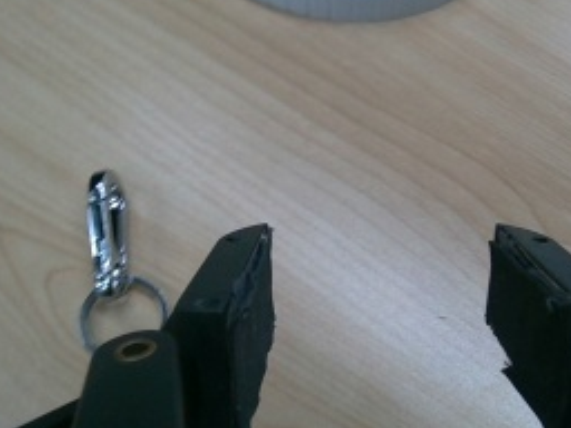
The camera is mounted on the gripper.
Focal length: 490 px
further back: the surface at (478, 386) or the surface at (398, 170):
the surface at (398, 170)
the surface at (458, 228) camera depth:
18.3 cm
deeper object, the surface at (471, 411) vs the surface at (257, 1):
the surface at (257, 1)
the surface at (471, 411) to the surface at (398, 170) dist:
9.5 cm
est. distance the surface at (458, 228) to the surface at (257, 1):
14.4 cm
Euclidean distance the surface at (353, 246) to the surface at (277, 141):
5.5 cm
